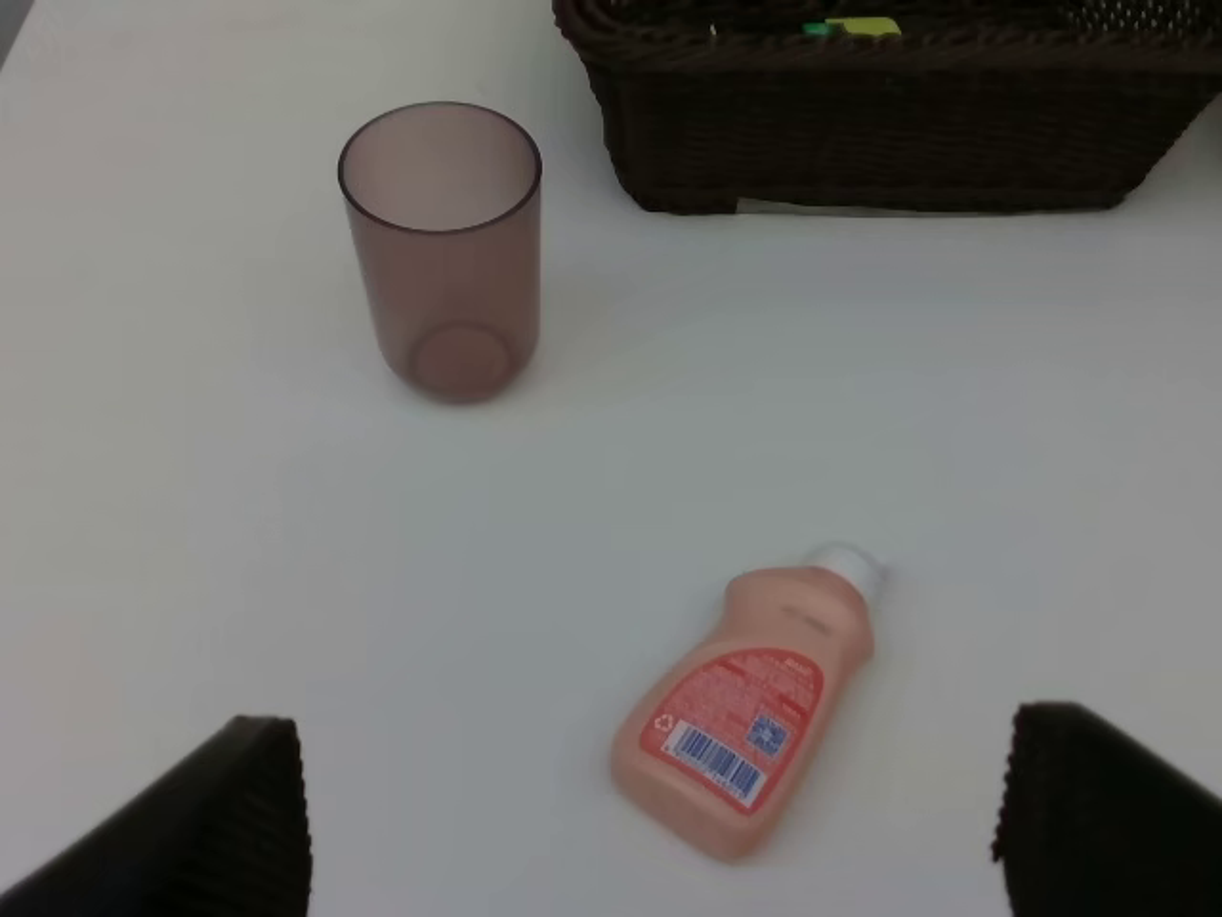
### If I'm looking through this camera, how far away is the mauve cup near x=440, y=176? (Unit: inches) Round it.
17 in

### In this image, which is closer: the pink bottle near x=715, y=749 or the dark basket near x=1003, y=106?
The pink bottle

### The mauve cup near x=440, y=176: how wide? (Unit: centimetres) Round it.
6 cm

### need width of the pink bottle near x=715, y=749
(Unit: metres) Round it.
0.05 m

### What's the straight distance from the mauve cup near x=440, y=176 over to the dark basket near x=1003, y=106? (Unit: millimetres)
229 mm

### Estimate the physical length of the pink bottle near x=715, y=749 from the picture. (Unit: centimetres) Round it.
11 cm

